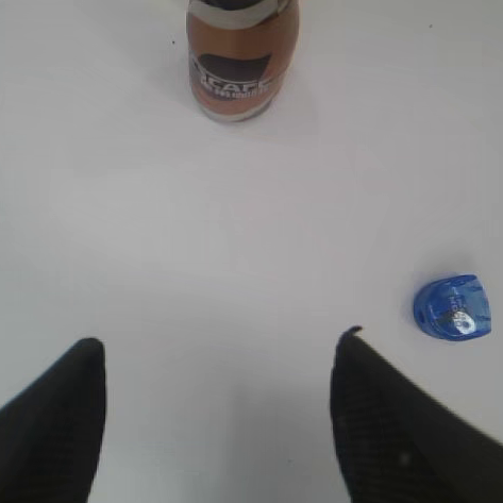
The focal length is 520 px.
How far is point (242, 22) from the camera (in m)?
0.229
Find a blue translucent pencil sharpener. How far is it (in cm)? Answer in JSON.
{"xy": [451, 309], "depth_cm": 30.4}
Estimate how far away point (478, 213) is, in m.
0.331
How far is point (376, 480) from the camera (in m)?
0.092
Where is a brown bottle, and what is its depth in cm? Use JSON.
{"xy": [241, 38], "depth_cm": 23.7}
